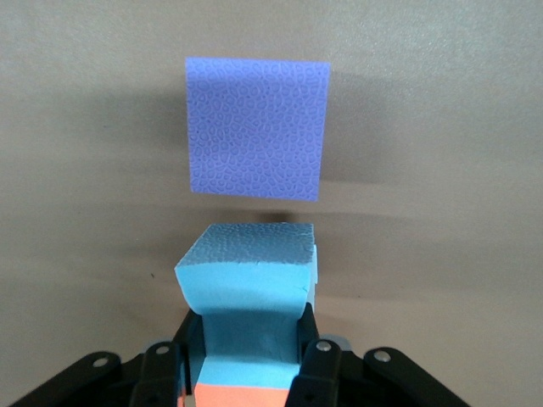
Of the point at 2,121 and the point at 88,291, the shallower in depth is the point at 2,121.
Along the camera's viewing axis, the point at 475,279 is 22.2cm out.
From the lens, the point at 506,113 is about 18.4cm away.
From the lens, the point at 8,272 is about 26.9cm away.
